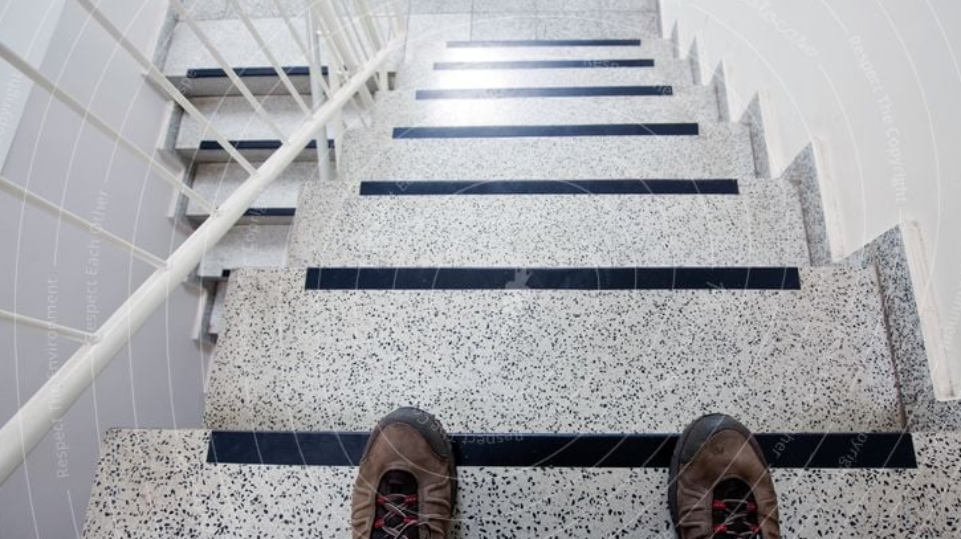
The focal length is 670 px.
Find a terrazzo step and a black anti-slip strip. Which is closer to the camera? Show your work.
Terrazzo step: at (554, 347), depth ~ 81.8 cm
Black anti-slip strip: at (553, 448), depth ~ 73.0 cm
Compare the depths: 73.0 < 81.8
Answer: black anti-slip strip
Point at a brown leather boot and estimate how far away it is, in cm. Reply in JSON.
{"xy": [408, 503], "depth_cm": 74.7}
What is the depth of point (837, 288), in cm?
84.6
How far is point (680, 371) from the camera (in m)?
0.80
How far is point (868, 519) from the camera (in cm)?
68.9
